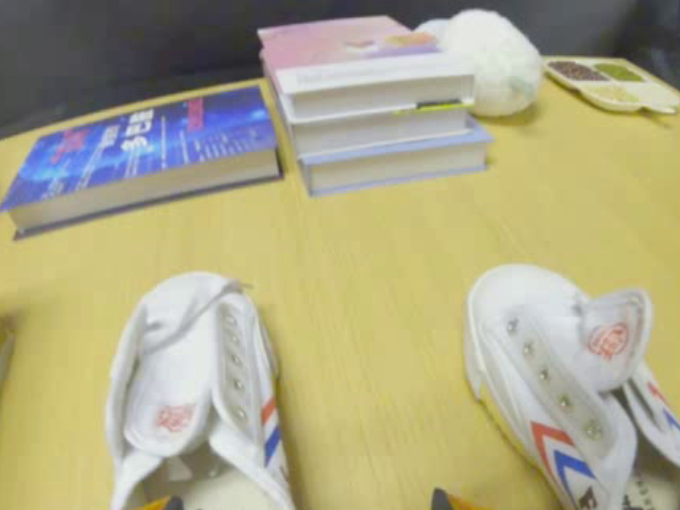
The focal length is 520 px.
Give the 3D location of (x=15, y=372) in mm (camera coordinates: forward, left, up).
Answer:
(292, 218, -86)

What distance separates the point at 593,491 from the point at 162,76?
789 millimetres

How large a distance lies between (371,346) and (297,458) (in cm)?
8.8

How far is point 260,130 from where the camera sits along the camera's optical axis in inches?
18.10

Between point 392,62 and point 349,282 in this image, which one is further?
point 392,62

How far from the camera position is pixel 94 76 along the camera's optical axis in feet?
2.280

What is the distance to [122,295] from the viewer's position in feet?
1.145

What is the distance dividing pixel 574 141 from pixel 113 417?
50.4 centimetres

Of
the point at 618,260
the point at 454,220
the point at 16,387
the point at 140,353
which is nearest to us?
the point at 140,353

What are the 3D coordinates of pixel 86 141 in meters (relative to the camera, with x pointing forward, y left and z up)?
(0.485, 0.259, 0.142)

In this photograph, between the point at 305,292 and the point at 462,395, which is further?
the point at 305,292

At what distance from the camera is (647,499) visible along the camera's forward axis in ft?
0.562

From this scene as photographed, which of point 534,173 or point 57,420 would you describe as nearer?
point 57,420

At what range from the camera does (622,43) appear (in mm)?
752

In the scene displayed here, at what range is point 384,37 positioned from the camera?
20.06 inches

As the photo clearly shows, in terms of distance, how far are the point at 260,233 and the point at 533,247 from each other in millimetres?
203

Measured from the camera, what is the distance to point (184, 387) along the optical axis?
21.7 cm

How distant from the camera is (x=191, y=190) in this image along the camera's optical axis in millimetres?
441

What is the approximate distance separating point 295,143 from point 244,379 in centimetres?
24.9

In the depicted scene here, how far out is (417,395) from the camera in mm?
263

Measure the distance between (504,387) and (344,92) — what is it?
286mm

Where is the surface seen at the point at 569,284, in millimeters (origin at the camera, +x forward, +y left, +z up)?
(259, -123, -15)

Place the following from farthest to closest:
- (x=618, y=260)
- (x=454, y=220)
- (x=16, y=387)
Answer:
(x=454, y=220) → (x=618, y=260) → (x=16, y=387)
